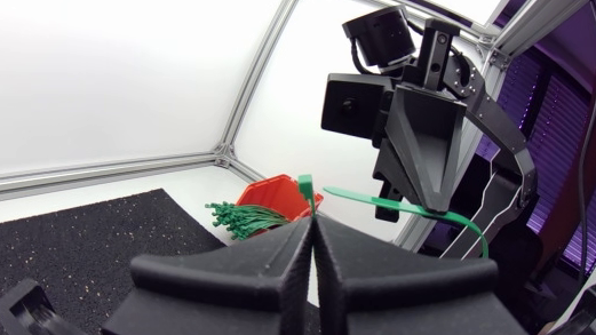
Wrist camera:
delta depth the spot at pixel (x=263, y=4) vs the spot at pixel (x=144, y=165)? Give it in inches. roughly 4.3 inches
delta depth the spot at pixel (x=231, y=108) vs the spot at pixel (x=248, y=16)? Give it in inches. roughly 7.5 inches
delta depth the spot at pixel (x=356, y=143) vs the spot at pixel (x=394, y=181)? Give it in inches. roughly 25.6 inches
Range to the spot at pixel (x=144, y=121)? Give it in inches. roughly 23.8 inches
